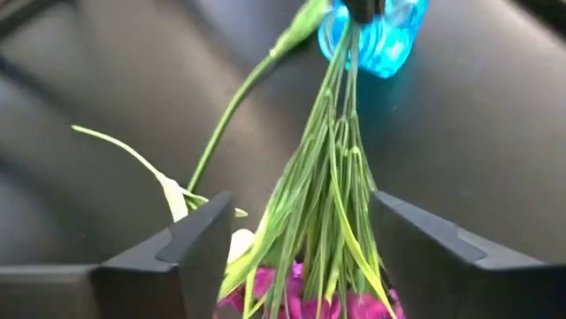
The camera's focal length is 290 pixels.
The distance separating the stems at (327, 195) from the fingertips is 8.7 cm.
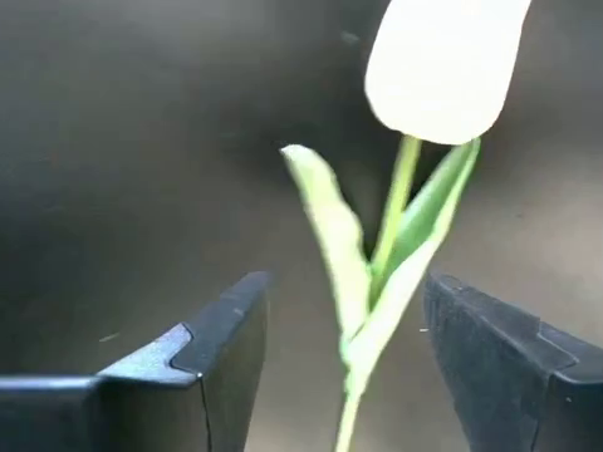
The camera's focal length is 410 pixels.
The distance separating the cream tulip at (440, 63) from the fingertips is 5.9 cm.
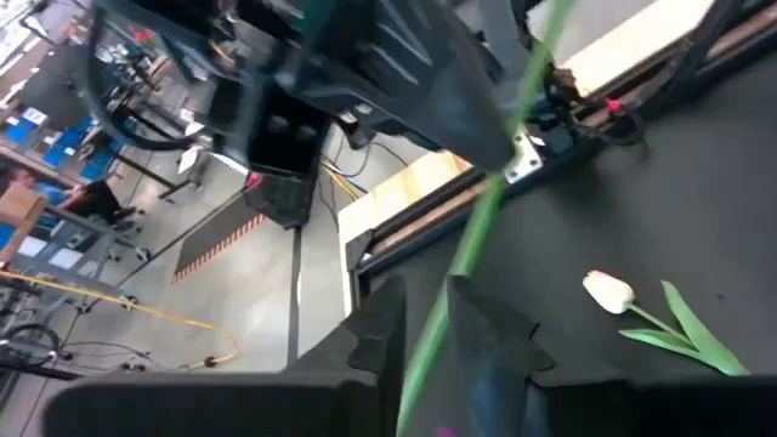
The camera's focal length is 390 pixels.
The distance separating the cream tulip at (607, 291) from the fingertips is 36.6 cm.
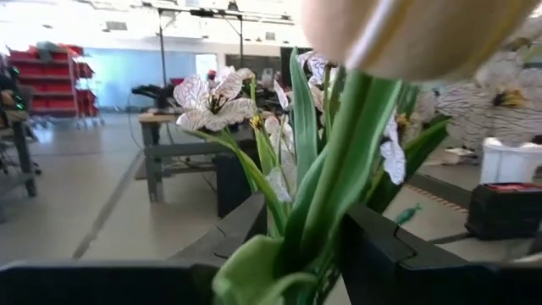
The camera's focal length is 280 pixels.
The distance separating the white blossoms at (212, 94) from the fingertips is 6.1 cm.
